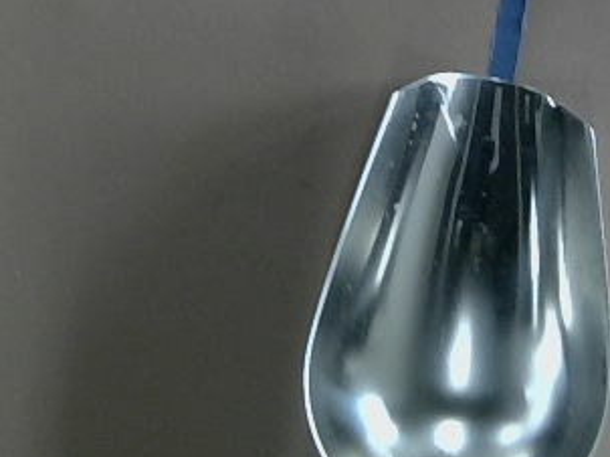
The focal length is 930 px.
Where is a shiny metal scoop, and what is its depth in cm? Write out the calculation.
Location: (461, 336)
Edge pixels: (319, 309), (609, 382)
Span in pixels = √((609 - 319)² + (382 - 309)²) = 299 px
Actual span ≈ 10.0 cm
Depth = focal length × actual span / span in pixels = 930 × 10.0 / 299 = 31.1 cm
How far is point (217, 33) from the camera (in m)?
0.336
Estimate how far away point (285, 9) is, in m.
0.336
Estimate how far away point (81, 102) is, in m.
0.336
